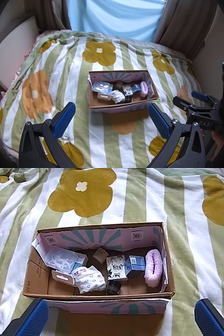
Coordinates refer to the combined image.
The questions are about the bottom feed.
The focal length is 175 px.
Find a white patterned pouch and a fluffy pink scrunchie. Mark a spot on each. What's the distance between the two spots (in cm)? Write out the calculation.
White patterned pouch: pixel (91, 280), depth ≈ 39.6 cm
Fluffy pink scrunchie: pixel (154, 268), depth ≈ 39.5 cm
Offset in the image plane ≈ 14.7 cm
Depth offset = 39.6 - 39.5 = 0.1 cm
Straight-line distance = √(offset in the image plane² + depth offset²) = √(14.7² + 0.1²) = 14.7 cm
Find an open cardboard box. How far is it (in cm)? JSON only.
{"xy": [102, 302], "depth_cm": 33.0}
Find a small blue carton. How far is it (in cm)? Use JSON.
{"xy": [135, 265], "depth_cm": 40.1}
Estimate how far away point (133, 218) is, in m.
0.531
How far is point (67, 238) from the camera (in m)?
0.437
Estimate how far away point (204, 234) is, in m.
0.487
